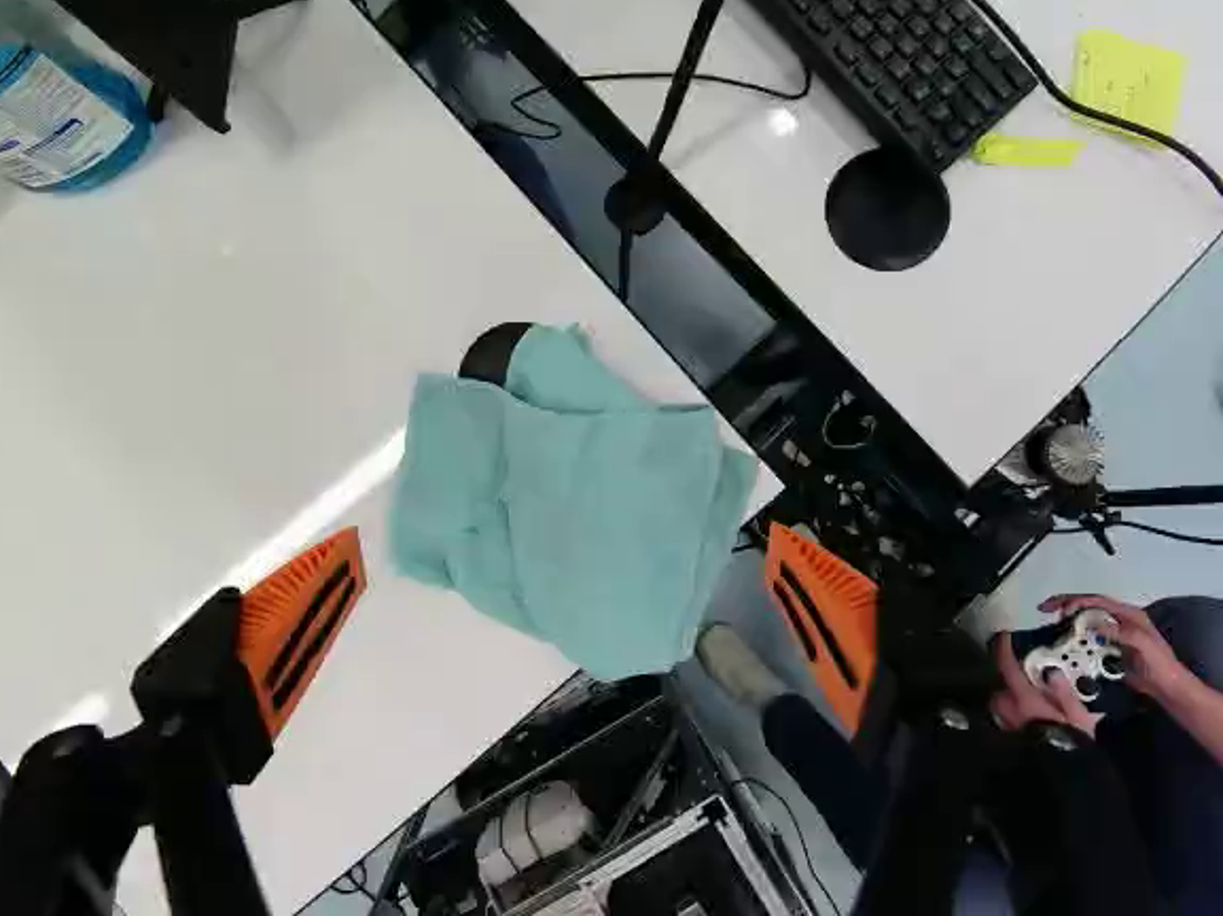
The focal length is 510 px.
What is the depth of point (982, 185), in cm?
35.3
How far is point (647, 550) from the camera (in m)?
0.338
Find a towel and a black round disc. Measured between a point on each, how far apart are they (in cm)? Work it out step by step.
Towel: at (571, 503), depth ≈ 32.4 cm
Black round disc: at (887, 204), depth ≈ 35.2 cm
Gap in the image plane ≈ 30.2 cm
Depth gap = 35.2 - 32.4 = 2.8 cm
Distance = sqrt(gap in the image plane^2 + depth gap^2) = sqrt(30.2^2 + 2.8^2) = 30.3 cm
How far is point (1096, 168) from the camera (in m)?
0.351
